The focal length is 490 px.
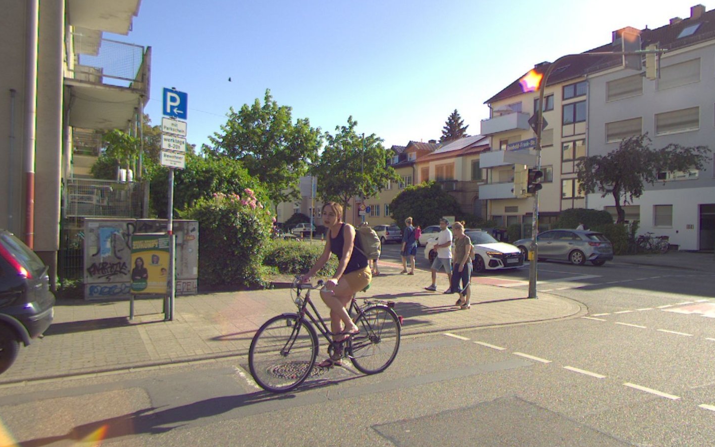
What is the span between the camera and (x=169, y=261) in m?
9.48

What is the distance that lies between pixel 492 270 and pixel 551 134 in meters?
25.2

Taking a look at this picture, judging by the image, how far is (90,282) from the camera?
8.85 metres

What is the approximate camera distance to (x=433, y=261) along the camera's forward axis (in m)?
11.6

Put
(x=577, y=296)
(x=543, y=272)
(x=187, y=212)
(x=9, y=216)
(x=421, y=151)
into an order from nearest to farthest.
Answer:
1. (x=9, y=216)
2. (x=187, y=212)
3. (x=577, y=296)
4. (x=543, y=272)
5. (x=421, y=151)

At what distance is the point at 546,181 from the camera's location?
128 ft

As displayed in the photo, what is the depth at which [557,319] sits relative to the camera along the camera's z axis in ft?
26.9

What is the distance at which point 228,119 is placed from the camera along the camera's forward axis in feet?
106

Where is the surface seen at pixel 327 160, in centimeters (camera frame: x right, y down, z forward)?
(-282, -569, 4634)

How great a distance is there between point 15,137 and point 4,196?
39.6 inches

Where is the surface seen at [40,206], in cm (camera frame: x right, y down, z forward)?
(-555, -29, 871)

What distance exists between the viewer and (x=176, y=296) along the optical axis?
922 cm

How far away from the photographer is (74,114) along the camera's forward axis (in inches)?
506

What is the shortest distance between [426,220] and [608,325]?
34115mm

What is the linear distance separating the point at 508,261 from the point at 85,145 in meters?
17.9

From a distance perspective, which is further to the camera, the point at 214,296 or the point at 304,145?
the point at 304,145

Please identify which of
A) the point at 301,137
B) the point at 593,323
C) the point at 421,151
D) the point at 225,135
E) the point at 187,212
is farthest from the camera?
the point at 421,151

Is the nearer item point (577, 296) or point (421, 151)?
point (577, 296)

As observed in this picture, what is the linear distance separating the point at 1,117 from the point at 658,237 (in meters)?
30.4

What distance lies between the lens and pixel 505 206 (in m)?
42.7

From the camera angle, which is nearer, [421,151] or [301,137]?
[301,137]

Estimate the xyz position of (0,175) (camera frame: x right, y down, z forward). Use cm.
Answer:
(-606, -79, 844)

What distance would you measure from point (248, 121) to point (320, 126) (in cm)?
510
